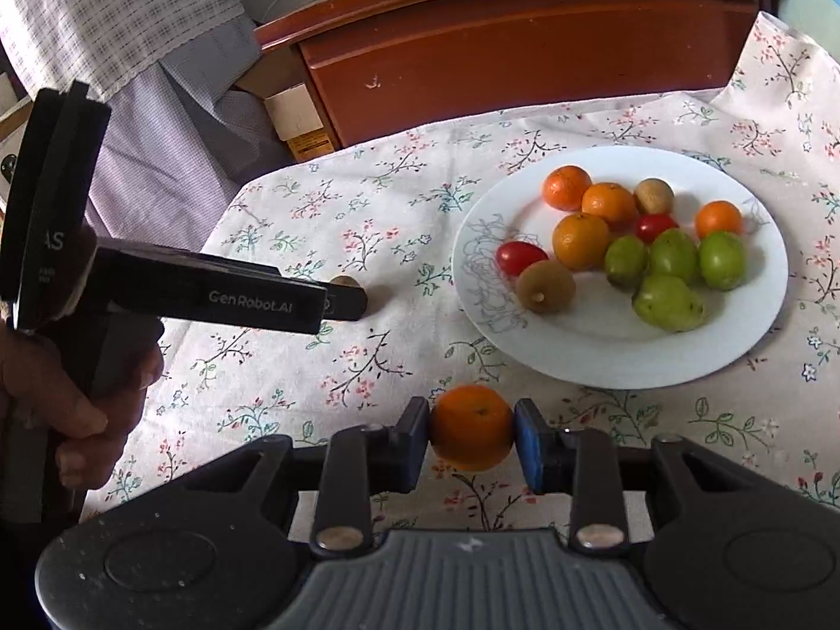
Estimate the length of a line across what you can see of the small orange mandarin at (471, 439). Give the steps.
Physical size ≈ 2.8 cm
Opposite edges: (471, 384), (471, 471)
Size in the image = 471 - 384 = 87 px
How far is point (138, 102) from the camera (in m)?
0.427
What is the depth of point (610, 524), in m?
0.060
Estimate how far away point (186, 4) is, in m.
0.408
